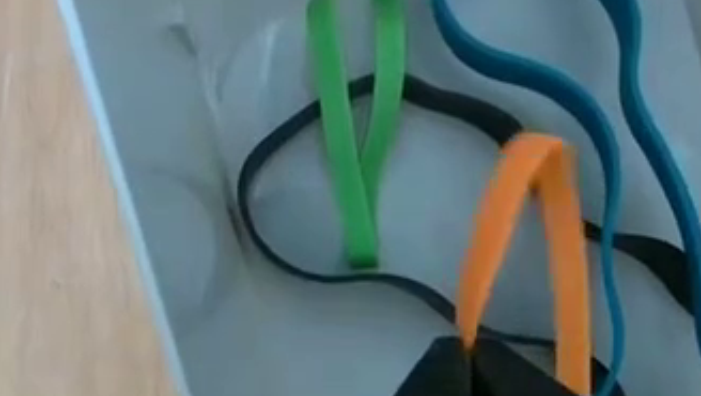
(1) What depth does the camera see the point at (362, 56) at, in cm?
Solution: 16.5
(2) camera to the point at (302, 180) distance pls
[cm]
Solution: 16.3
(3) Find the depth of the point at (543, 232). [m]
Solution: 0.164
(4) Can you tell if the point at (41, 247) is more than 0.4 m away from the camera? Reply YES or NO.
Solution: NO.
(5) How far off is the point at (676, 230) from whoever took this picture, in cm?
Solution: 16.7
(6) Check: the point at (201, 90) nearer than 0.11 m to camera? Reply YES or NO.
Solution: NO.
